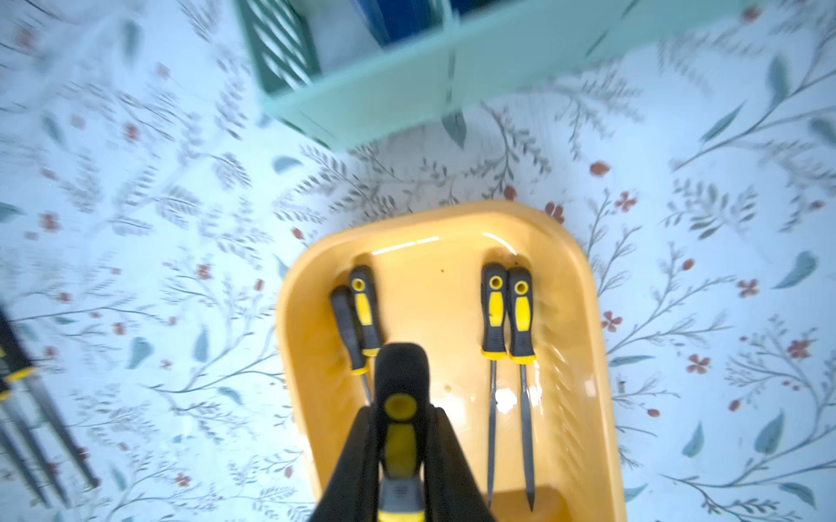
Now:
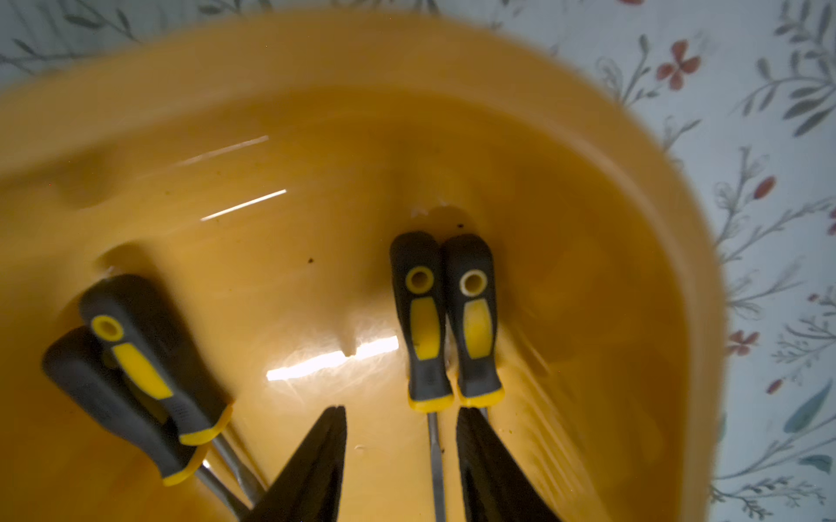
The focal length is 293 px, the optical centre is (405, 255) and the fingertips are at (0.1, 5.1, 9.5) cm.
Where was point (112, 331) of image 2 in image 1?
[359, 286]
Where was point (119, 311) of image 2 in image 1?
[364, 278]
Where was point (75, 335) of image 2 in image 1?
[342, 287]
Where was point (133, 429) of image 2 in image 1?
[349, 338]
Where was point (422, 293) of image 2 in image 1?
[496, 289]
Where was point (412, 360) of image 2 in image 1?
[487, 325]
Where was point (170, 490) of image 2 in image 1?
[352, 379]
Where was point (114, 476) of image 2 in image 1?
[331, 365]
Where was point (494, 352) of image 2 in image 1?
[530, 330]
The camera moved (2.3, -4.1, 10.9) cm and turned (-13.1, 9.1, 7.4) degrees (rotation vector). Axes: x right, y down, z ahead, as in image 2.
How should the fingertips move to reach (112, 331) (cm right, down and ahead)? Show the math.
Match in image 1: (359, 286)
Lens distortion: small
Without the rotation = (359, 286) rotated by (13.1, -9.1, -7.4) degrees = (310, 228)
Disparity in x = 310 - 112 = 198 px
Pixels from centre = 310 - 405 = -95 px
Depth = (focal length * move right - pixels from centre * move ahead) / disparity = (293 * 2.3 - (-95) * 10.9) / 198 = (673.9 - (-1035.5)) / 198 = 1709.4 / 198 = 8.6 cm
Right of the camera: about -8.7 cm
Down from the camera: about 2.1 cm
From the fingertips = (right, down, depth) - fingertips = (-8.7, 2.1, 8.6) - (0.1, 5.1, 9.5) = (-8.8, -3.0, -0.9) cm
Between the fingers? no
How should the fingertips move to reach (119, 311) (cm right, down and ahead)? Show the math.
Match in image 1: (364, 278)
Lens distortion: small
Without the rotation = (364, 278) rotated by (13.1, -9.1, -7.4) degrees = (314, 219)
Disparity in x = 314 - 119 = 195 px
Pixels from centre = 314 - 405 = -91 px
Depth = (focal length * move right - pixels from centre * move ahead) / disparity = (293 * 2.3 - (-91) * 10.9) / 195 = (673.9 - (-991.9)) / 195 = 1665.8 / 195 = 8.5 cm
Right of the camera = (x - centre x) * depth / focal length = (119 - 405) * 8.5 / 293 = -8.3 cm
Down from the camera = (y - centre y) * depth / focal length = (311 - 255) * 8.5 / 293 = 1.6 cm
From the fingertips = (right, down, depth) - fingertips = (-8.3, 1.6, 8.5) - (0.1, 5.1, 9.5) = (-8.4, -3.5, -1.0) cm
Between the fingers? no
